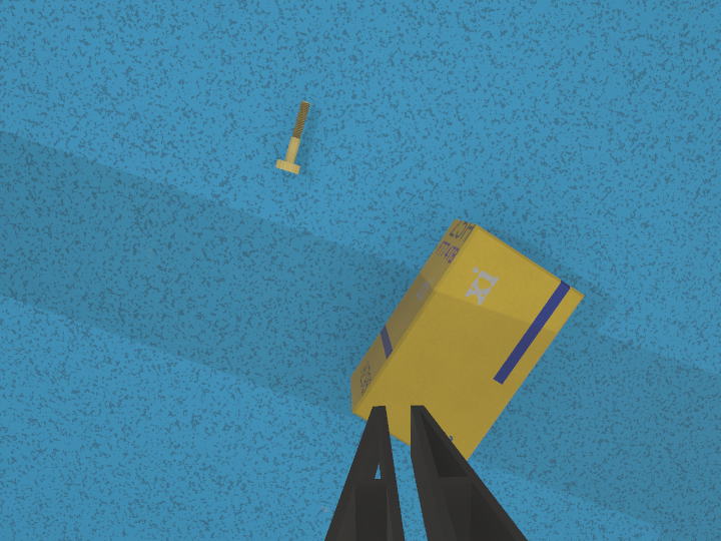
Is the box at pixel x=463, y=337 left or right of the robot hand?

right

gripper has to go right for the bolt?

nope

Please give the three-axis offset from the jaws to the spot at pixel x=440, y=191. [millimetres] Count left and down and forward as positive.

[-17, -56, +49]

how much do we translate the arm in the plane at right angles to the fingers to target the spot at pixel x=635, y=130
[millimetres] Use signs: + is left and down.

[-78, -75]

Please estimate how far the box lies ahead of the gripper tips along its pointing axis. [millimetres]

19

